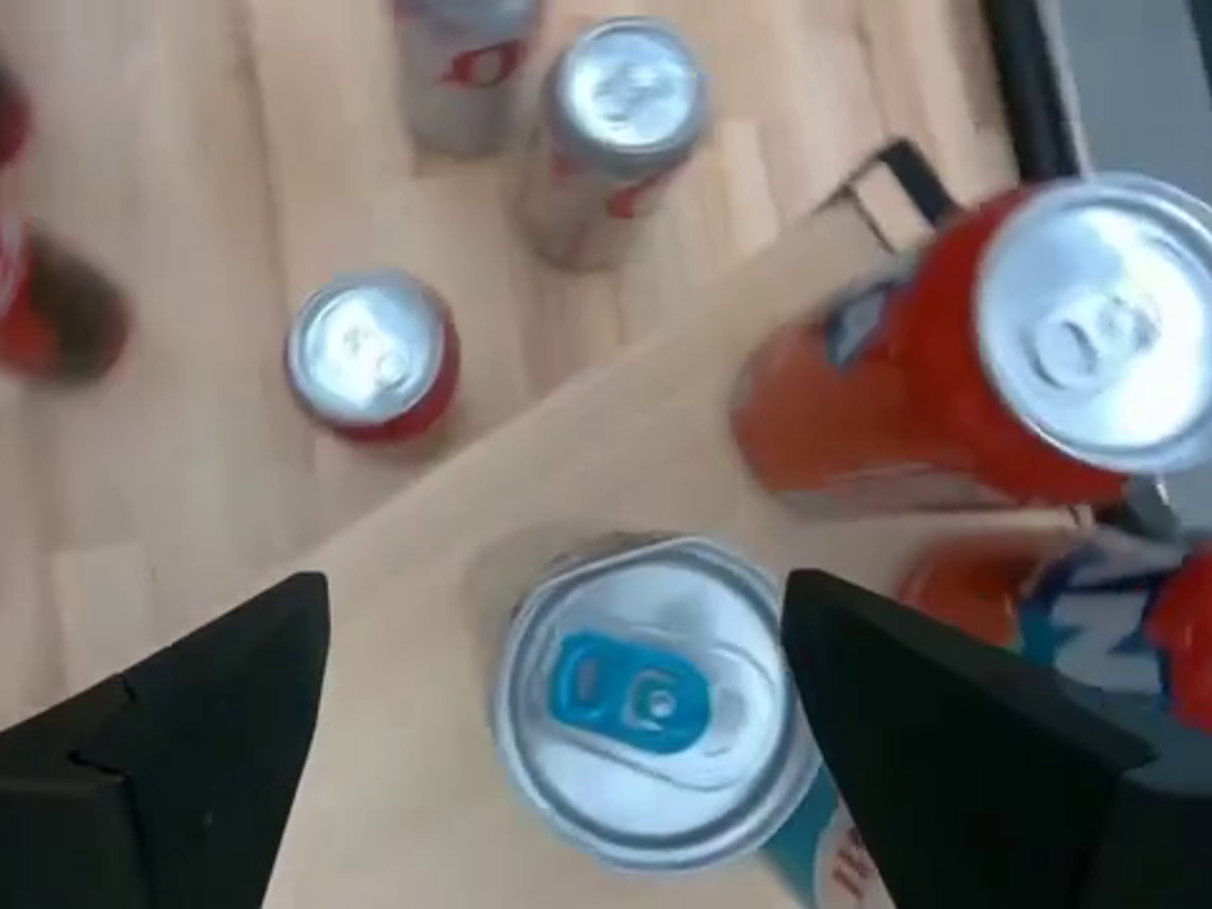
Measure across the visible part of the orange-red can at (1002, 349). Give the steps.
Actual span ≈ 5.8 cm
Edges: (986, 202), (1019, 503)
Span in pixels = √((1019 - 986)² + (503 - 202)²) = 303 px
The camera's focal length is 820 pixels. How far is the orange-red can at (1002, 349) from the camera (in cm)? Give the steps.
Distance from the camera = focal length · actual span / span in pixels = 820 · 5.8 / 303 = 15.7 cm
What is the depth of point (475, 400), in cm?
41.1
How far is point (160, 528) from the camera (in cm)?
40.0
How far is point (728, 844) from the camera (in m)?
0.126
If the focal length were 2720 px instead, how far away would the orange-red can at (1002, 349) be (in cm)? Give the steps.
Distance from the camera = focal length · actual span / span in pixels = 2720 · 5.8 / 303 = 52.1 cm
